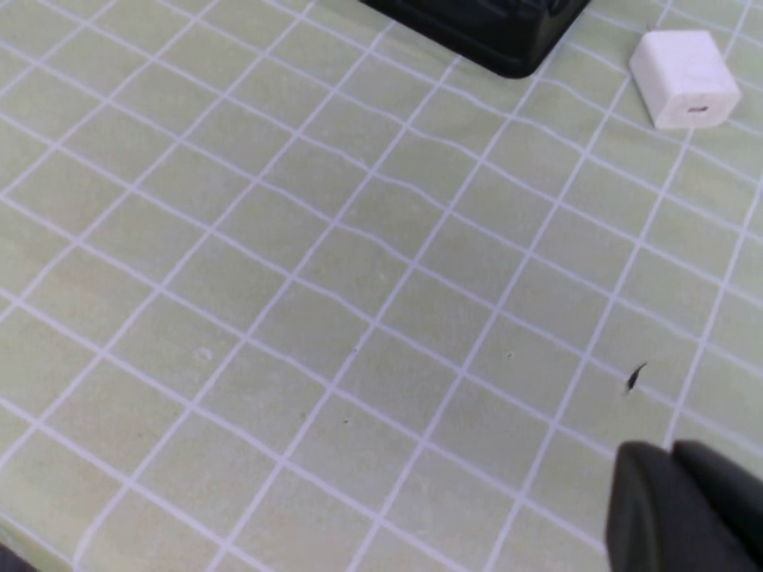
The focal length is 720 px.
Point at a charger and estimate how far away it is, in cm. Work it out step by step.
Pixel: (686, 78)
Endpoints: (663, 30), (705, 127)
Span in the image = sqrt((705 - 663)^2 + (127 - 30)^2) = 106 px
Physical span: about 6.4 cm
Distance from the camera = focal length * physical span / span in the image = 720 * 6.4 / 106 = 43.5 cm
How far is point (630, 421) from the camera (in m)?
0.340
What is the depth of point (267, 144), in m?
0.393
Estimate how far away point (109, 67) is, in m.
0.406
